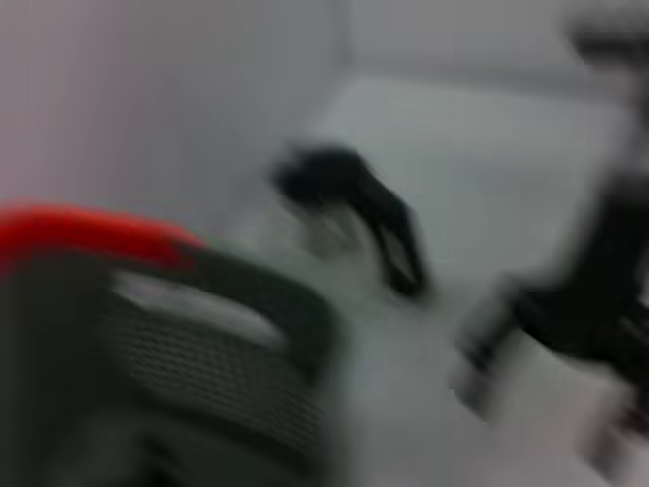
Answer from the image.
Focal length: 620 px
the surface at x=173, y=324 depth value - 0.406 m
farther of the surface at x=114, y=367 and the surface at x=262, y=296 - the surface at x=114, y=367
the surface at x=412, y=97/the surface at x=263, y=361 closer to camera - the surface at x=263, y=361
